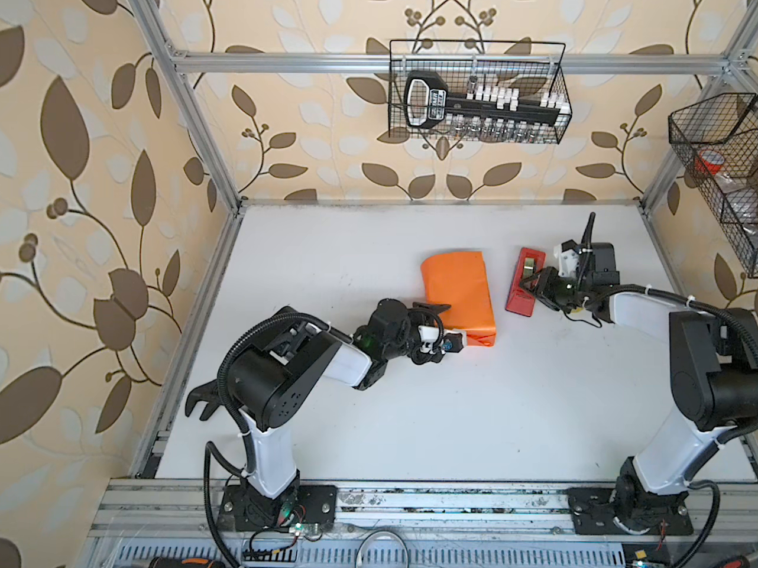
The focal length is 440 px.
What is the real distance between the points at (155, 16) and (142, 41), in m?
0.057
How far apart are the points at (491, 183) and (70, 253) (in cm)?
93.8
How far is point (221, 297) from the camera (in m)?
1.052
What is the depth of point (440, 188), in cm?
123.4
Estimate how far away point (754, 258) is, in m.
0.656
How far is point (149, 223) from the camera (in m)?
0.895
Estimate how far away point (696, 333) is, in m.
0.516
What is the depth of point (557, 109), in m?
0.841
